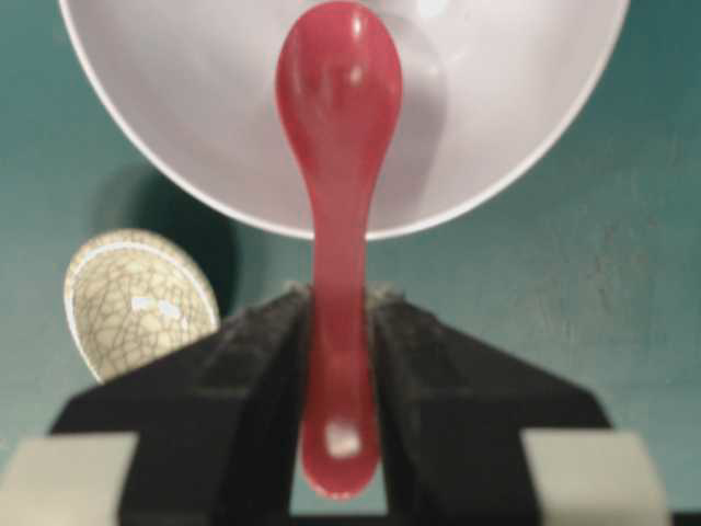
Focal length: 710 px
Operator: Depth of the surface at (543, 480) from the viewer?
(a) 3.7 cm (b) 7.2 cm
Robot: (b) 7.2 cm
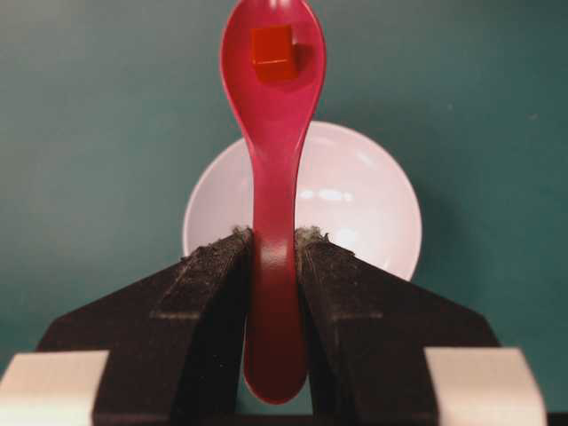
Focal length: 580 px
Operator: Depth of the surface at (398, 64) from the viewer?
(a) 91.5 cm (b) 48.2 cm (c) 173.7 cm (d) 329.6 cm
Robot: (b) 48.2 cm
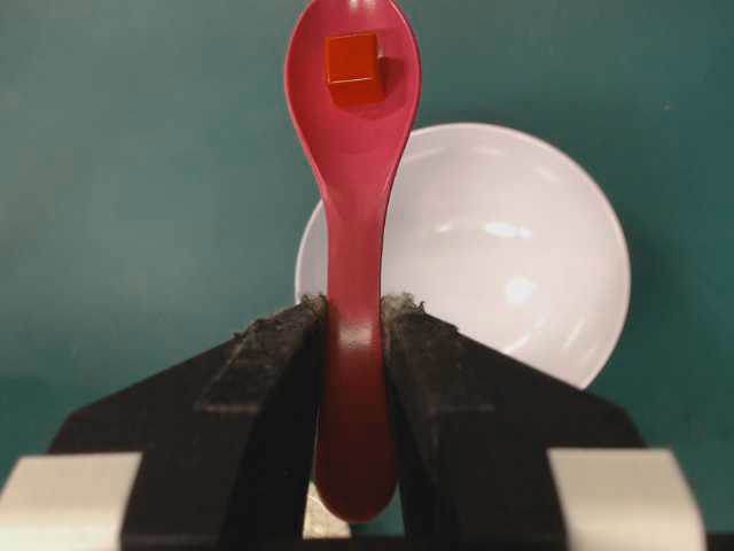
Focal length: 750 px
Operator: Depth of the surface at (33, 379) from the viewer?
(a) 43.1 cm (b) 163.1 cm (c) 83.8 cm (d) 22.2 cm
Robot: (a) 43.1 cm
